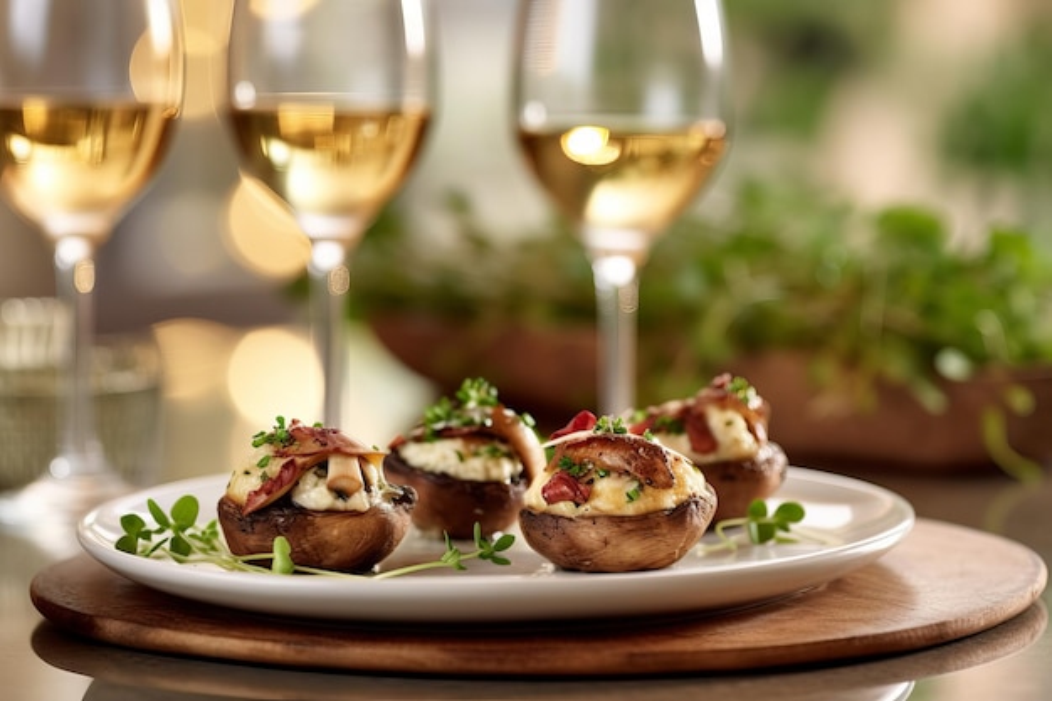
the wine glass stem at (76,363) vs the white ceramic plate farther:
wine glass stem
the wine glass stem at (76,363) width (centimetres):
1
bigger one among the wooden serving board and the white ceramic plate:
wooden serving board
